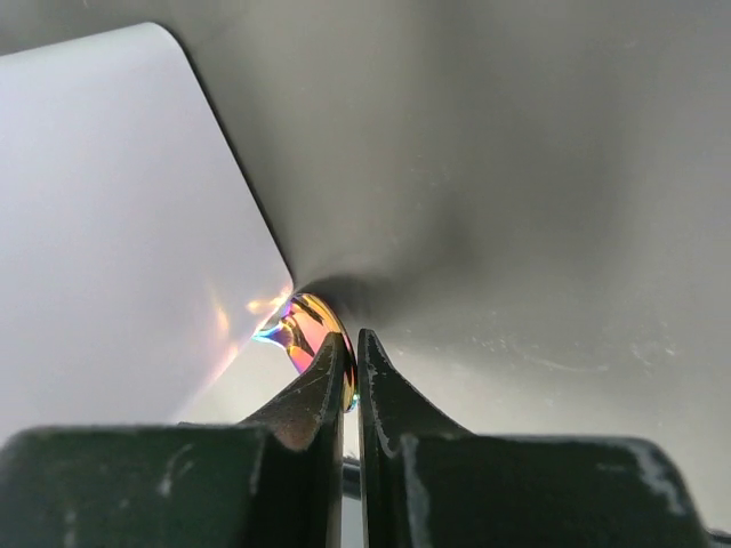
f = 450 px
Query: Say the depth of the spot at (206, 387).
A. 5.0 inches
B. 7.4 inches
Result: A
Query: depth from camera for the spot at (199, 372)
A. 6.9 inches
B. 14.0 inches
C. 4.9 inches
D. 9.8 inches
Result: C
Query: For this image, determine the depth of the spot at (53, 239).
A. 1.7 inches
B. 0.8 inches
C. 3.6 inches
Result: C
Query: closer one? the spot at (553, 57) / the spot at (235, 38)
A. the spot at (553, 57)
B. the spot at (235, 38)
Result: A
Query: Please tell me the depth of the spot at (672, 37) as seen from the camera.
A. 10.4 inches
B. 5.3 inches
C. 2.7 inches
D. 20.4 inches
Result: C
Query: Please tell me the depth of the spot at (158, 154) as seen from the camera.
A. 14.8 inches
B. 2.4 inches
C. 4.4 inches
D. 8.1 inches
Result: C
